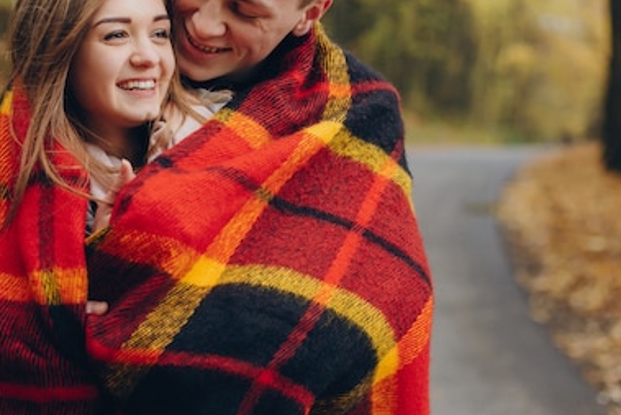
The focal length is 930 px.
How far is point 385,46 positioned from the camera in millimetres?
31659

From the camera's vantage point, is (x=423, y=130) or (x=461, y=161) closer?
(x=461, y=161)

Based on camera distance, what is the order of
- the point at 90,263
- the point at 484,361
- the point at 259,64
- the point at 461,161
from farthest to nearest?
1. the point at 461,161
2. the point at 484,361
3. the point at 259,64
4. the point at 90,263

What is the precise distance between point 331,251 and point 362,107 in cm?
38

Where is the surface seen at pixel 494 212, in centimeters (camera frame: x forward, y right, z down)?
(1314, 253, 6)

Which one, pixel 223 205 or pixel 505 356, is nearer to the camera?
pixel 223 205

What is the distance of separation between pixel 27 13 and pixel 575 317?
6.28m

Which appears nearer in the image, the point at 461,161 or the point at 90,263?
the point at 90,263

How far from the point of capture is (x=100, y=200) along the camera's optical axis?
1.93m

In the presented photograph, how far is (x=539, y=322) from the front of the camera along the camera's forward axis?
7.41m

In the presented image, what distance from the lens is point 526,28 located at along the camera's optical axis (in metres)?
37.2

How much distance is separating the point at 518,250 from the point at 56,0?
8963 mm

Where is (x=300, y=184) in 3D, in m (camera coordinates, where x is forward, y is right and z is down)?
(1.97, -0.02, -0.05)

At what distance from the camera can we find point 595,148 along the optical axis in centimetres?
2224

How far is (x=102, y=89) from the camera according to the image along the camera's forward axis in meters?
2.01

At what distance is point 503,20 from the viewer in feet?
119

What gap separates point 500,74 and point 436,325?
35.7 metres

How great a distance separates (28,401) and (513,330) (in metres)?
5.74

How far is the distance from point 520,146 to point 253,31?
34.9 m

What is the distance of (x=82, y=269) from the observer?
178 centimetres

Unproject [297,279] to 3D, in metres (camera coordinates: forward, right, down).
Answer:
(1.87, -0.03, 0.14)

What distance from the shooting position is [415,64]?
118 ft

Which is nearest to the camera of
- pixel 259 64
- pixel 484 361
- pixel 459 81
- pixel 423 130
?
pixel 259 64
